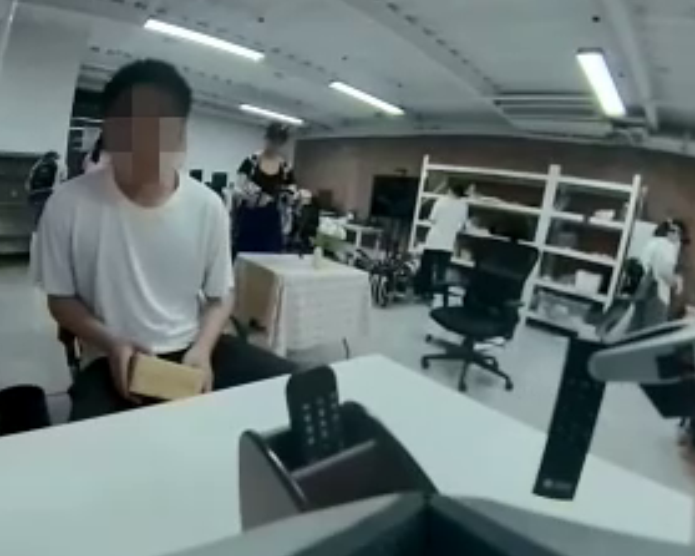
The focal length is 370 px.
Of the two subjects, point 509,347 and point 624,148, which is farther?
point 624,148

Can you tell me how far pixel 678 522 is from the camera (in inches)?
11.43

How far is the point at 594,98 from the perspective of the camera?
11.185 feet

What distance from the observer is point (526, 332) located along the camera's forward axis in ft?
12.730

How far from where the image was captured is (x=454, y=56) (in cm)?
358.3

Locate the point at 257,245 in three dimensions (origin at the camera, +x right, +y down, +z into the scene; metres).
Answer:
(-0.677, -0.247, 2.862)

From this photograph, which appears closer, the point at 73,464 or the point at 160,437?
the point at 73,464

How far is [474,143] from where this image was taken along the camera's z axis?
5064mm

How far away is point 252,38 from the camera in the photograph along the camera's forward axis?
13.424 ft

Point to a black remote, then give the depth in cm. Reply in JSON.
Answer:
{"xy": [312, 412], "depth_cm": 27.0}

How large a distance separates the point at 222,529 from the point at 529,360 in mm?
3246

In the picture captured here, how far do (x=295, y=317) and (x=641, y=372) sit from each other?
188.5 cm

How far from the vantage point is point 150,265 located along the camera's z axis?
0.928 meters

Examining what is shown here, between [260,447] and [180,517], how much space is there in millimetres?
155

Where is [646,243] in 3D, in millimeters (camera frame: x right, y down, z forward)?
(3117, -433, 3228)

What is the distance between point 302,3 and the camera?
314.4cm

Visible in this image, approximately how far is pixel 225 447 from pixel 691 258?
487.2 cm

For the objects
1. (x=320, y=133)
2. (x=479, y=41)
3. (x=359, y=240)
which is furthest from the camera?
(x=320, y=133)
